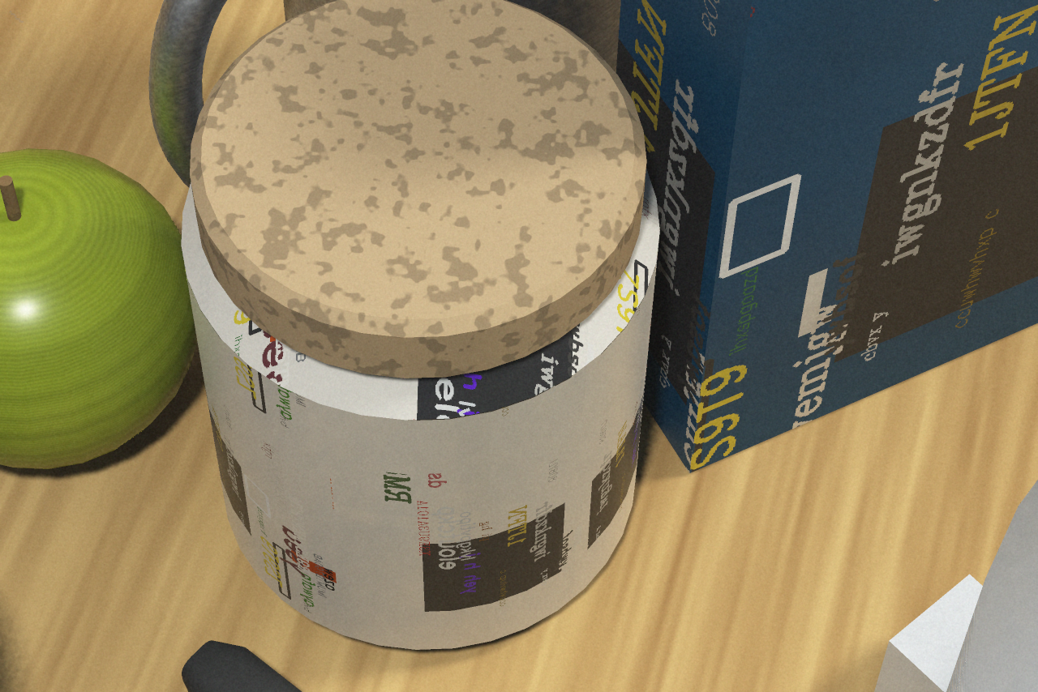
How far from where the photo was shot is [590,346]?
0.384 m

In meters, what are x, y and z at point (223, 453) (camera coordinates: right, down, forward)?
(-0.053, 0.019, 0.426)

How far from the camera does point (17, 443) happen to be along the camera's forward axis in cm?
43.9

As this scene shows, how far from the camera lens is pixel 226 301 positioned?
386mm

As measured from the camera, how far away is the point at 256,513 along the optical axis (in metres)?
0.426

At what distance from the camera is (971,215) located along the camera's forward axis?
0.444 meters

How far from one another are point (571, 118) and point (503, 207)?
22mm

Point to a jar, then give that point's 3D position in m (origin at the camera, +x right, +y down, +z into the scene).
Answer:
[422, 313], at (-0.015, -0.005, 0.365)

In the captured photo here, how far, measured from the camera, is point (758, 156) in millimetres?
394

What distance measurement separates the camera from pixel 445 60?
39.5 cm

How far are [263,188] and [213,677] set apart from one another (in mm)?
100

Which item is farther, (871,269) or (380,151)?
(871,269)

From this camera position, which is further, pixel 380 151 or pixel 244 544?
pixel 244 544

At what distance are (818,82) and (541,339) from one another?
6.3cm

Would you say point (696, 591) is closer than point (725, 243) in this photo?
No

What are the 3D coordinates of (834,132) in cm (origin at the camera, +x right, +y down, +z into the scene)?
(5.3, -3.6, 39.9)

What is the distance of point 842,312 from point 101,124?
0.574ft

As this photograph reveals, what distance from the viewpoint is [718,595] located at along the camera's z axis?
0.454 meters
